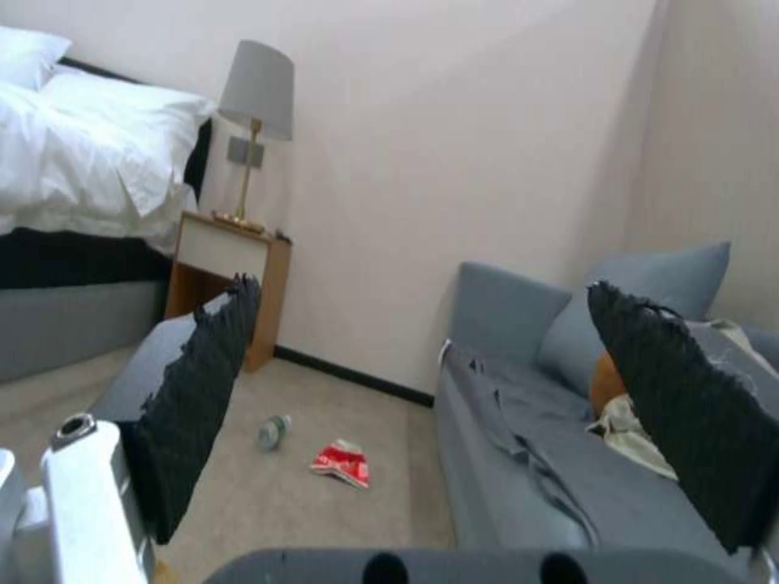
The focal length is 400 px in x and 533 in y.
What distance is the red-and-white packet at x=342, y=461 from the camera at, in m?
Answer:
About 1.167 m
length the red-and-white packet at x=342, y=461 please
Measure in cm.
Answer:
About 15.0 cm
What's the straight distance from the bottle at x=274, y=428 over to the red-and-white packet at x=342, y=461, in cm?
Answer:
About 21.1 cm
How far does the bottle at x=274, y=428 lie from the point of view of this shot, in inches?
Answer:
About 45.8 in
